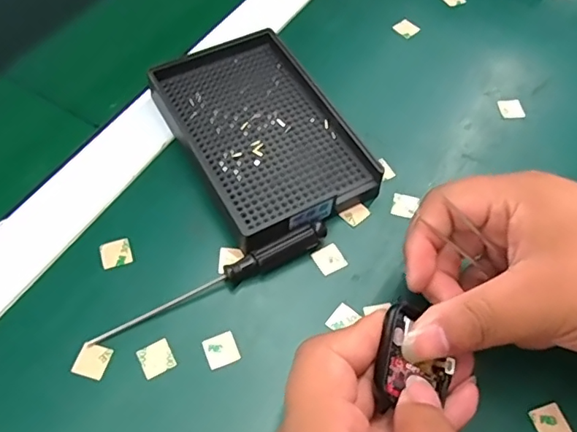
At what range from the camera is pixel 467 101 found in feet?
1.19

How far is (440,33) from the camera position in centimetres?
39.6

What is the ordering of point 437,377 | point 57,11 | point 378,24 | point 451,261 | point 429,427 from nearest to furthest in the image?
point 429,427
point 437,377
point 451,261
point 378,24
point 57,11

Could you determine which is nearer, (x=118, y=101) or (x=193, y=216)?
(x=193, y=216)

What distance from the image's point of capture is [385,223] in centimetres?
30.3

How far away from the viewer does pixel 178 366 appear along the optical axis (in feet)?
0.84

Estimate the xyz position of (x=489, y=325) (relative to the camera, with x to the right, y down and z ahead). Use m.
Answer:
(0.082, 0.045, 0.214)

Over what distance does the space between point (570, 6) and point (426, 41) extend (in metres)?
0.13

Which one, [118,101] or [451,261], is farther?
[118,101]

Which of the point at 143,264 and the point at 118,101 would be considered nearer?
the point at 143,264

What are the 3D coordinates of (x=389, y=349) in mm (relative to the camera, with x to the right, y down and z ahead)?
(42, 55, 216)

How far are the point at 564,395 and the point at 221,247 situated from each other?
0.19 m

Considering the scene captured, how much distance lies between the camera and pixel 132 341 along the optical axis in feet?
0.86

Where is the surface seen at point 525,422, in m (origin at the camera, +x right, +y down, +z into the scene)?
(0.113, 0.099, 0.249)

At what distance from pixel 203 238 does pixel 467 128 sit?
0.19 metres

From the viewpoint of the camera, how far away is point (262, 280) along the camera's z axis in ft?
0.93

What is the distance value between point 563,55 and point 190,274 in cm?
32.1

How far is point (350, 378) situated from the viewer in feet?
0.64

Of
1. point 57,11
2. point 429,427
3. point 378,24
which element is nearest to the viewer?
point 429,427

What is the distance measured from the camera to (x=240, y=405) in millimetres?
248

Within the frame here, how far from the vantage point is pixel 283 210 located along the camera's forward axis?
29.0 centimetres

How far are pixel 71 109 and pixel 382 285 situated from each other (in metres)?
1.01

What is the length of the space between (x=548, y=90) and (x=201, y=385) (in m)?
0.30
